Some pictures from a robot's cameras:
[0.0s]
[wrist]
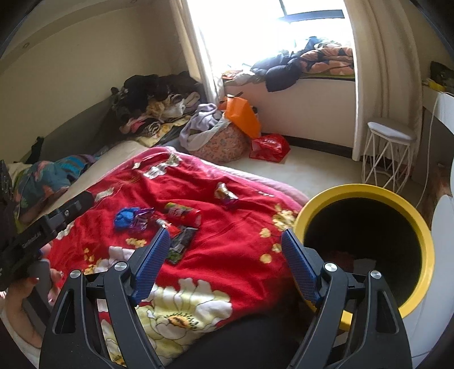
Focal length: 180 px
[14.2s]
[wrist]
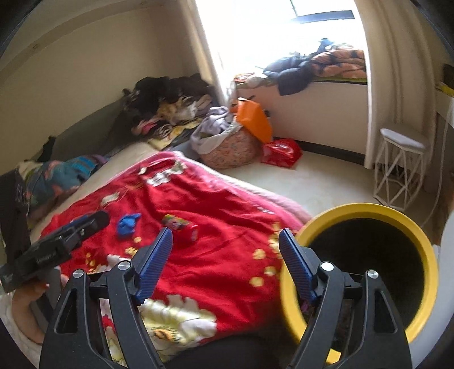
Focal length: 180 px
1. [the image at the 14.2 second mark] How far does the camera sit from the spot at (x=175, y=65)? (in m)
2.12 m.
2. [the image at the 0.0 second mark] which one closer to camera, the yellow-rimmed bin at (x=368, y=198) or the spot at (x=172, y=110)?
The yellow-rimmed bin at (x=368, y=198).
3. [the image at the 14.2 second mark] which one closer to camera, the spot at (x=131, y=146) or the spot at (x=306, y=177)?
The spot at (x=306, y=177).
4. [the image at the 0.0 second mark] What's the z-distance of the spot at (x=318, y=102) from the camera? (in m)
1.12 m.
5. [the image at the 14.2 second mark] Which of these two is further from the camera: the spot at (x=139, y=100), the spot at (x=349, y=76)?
The spot at (x=139, y=100).
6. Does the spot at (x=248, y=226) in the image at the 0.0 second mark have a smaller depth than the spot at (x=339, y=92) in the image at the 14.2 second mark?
Yes.
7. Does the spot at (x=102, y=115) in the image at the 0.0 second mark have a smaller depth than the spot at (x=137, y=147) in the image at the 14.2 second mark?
No.
